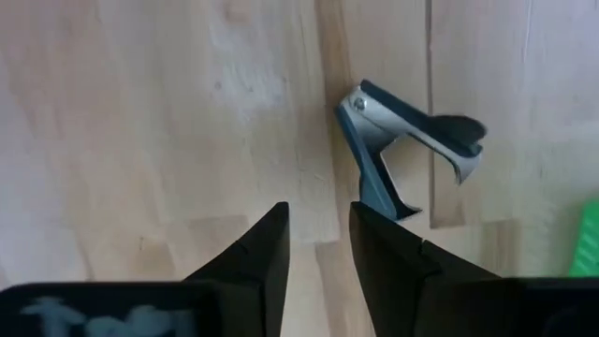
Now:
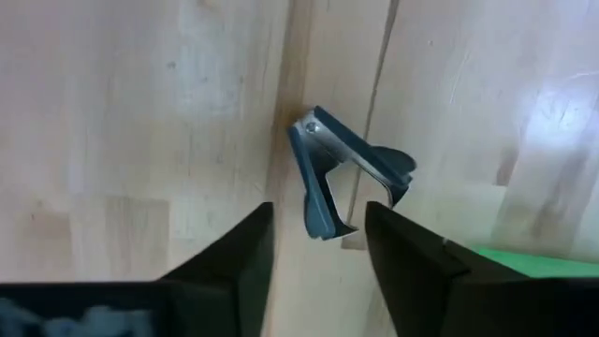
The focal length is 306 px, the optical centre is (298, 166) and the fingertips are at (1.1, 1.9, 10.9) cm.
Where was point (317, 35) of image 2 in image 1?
[349, 6]
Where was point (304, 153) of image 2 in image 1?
[355, 132]
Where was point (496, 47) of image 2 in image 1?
out of view
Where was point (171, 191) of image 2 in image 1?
[246, 204]
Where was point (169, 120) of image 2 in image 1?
[226, 136]
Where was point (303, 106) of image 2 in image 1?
[353, 85]
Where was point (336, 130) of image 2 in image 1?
[386, 102]
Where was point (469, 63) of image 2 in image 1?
out of view
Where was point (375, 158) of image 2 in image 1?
[435, 128]
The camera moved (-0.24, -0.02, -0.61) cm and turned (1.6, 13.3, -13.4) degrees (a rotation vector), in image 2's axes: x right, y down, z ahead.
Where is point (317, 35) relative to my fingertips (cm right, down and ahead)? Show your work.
Match in image 1: (349, 6)
Lens distortion: small
Without the rotation = (349, 6) rotated by (-1.6, -13.3, 13.4) degrees = (311, 28)
Parallax in y = 28 - 35 = -7 px, too small to triangulate
Depth by eye ≈ 12.9 cm
Right of the camera = (x - centre x) · depth / focal length = (317 - 298) · 12.9 / 306 = 0.8 cm
Down from the camera = (y - centre y) · depth / focal length = (35 - 166) · 12.9 / 306 = -5.5 cm
From the fingertips = (right, down, depth) - fingertips = (0.8, -5.5, 12.9) - (1.1, 1.9, 10.9) = (-0.3, -7.4, 2.0) cm
Would the fingertips close on that exact spot? no
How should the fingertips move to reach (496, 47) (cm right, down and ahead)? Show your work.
Match in image 1: out of view, so can't triangulate
Depth by eye ≈ 14.2 cm
Right of the camera = (x - centre x) · depth / focal length = (496 - 298) · 14.2 / 306 = 9.2 cm
Down from the camera = (y - centre y) · depth / focal length = (47 - 166) · 14.2 / 306 = -5.5 cm
From the fingertips = (right, down, depth) - fingertips = (9.2, -5.5, 14.2) - (1.1, 1.9, 10.9) = (8.1, -7.4, 3.3) cm
Would the fingertips close on that exact spot? no
